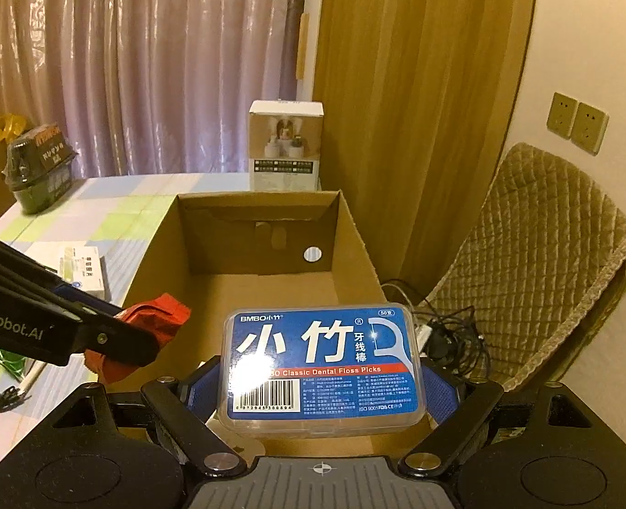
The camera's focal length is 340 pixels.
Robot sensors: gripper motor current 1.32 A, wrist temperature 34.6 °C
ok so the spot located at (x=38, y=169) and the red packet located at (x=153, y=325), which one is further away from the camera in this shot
the spot located at (x=38, y=169)

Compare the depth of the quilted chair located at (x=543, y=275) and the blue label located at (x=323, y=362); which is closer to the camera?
the blue label

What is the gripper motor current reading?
The gripper motor current is 1.32 A.

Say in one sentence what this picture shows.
A gripper holds a plastic box of dental floss picks in front of an open cardboard box, while another gripper on the left holds something red.

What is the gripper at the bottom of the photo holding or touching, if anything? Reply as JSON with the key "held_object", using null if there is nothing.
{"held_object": "clear plastic box of dental floss picks with a blue label"}

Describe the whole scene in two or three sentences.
An indoor room has a table with a pastel checked cloth, and an open cardboard box sits in the middle of the view. Two grippers are in view, one with a box of floss picks and one with a crumpled-looking red item. Behind them are shiny pale purple curtains and a wood-grain panel, with a quilted chair and some dark cables on the right.

